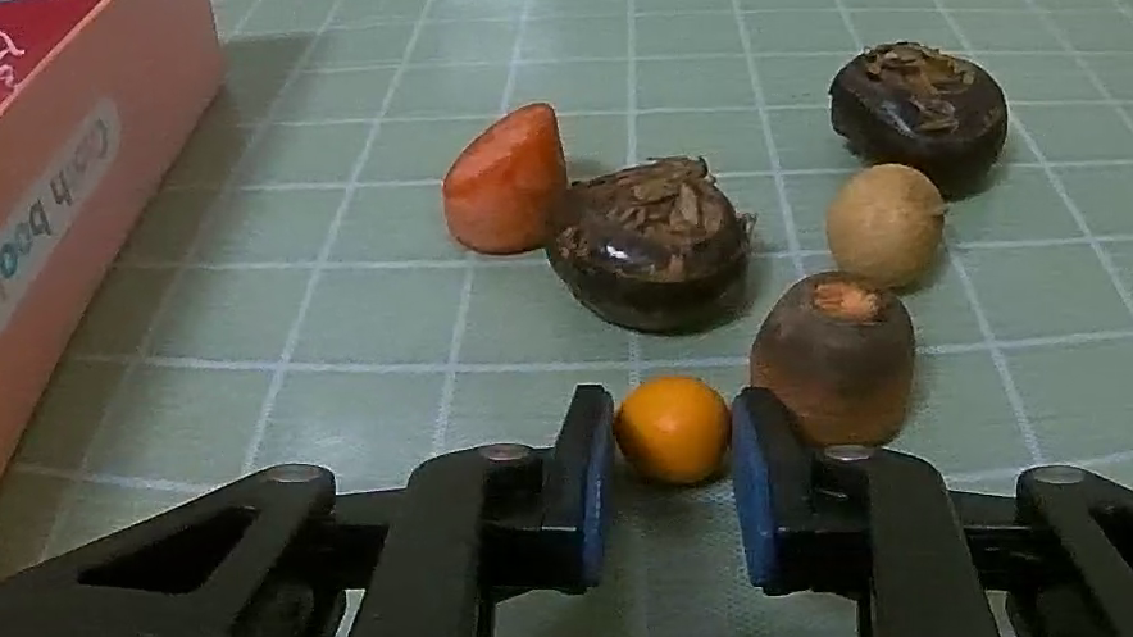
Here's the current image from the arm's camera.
Which side, right or left, should the arm veer to avoid clipping the brown carrot-like stub?
left
If the arm must stay on the far side of the orange carrot chunk from the pale round fruit at x=887, y=226, which side of the orange carrot chunk should it be on, right or left?
left
Is it false that the brown carrot-like stub sits right of the photo's centre?
no
Suppose the pale round fruit at x=887, y=226 is dragged straight away from the orange carrot chunk. Which way does it move in the camera's view, right or left?
right
